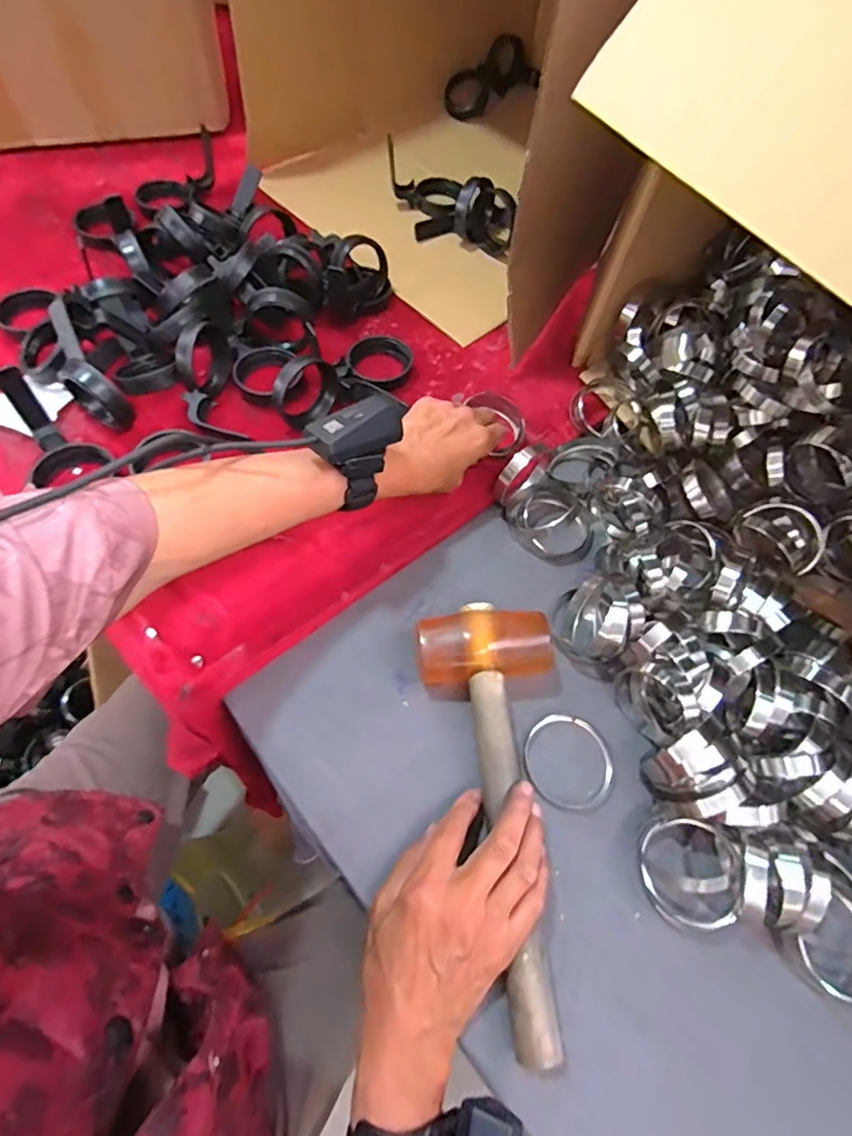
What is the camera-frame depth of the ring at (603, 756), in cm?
44.3
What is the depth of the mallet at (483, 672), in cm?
41.0
